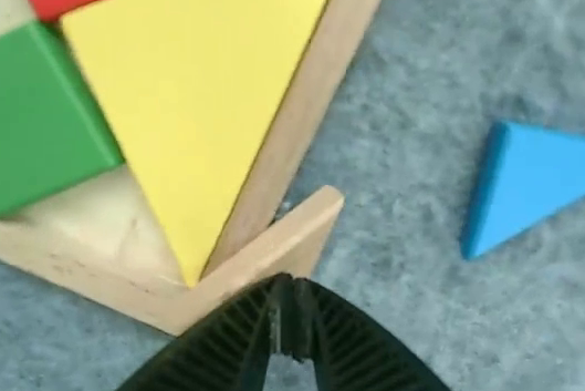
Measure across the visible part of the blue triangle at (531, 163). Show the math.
Real size ≈ 2.4 cm
Edges: (508, 121), (558, 210)
Size in the image = sqrt((558 - 508)^2 + (210 - 121)^2) = 102 px
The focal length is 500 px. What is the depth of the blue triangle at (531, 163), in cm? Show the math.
Distance from the camera = focal length * real size / size in the image = 500 * 2.4 / 102 = 11.8 cm
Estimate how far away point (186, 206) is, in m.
0.116
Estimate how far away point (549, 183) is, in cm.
11.3
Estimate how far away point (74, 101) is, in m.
0.108
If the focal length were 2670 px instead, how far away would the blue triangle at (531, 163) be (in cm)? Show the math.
Distance from the camera = focal length * real size / size in the image = 2670 * 2.4 / 102 = 62.8 cm
